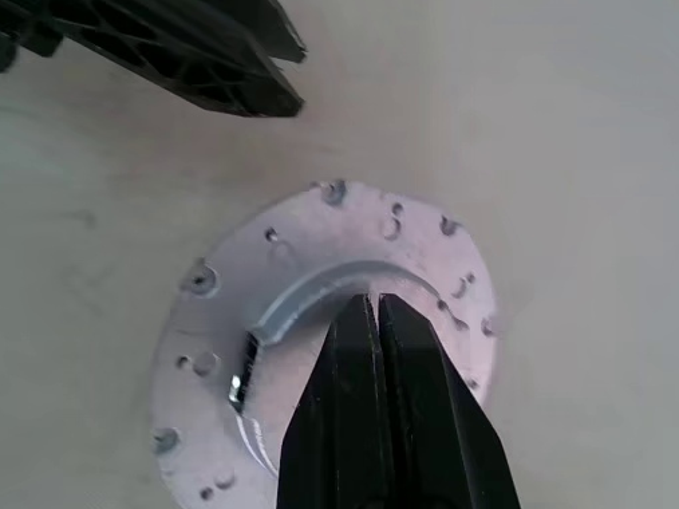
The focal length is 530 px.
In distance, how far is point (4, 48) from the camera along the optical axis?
0.143 m

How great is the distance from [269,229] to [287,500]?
5.9cm

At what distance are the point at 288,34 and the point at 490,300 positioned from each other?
114 millimetres

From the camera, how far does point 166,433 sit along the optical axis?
0.340 feet

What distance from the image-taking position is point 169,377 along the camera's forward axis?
10.4cm

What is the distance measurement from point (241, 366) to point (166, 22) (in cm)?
9.9

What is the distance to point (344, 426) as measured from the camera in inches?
2.58

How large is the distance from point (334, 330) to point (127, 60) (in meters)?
0.120

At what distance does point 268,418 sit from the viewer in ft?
0.355

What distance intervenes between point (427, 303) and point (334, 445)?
64mm

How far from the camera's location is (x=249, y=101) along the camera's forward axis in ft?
0.562

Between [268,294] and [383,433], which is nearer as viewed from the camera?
[383,433]

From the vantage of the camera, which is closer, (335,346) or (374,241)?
(335,346)

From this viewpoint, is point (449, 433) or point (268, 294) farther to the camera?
point (268, 294)

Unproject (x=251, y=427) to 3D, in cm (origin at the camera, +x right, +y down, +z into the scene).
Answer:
(-1.8, 3.5, 10.7)

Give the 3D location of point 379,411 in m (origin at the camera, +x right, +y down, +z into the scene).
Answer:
(0.005, 0.020, 0.068)

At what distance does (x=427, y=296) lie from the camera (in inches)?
4.87

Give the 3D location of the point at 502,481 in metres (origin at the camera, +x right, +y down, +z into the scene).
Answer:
(0.019, 0.027, 0.065)

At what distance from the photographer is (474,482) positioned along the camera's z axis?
63mm

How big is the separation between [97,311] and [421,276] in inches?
4.43

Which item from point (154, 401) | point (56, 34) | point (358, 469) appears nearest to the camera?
point (358, 469)

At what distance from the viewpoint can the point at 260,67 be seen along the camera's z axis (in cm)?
16.0

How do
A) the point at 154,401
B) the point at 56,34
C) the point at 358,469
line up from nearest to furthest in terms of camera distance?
the point at 358,469
the point at 154,401
the point at 56,34
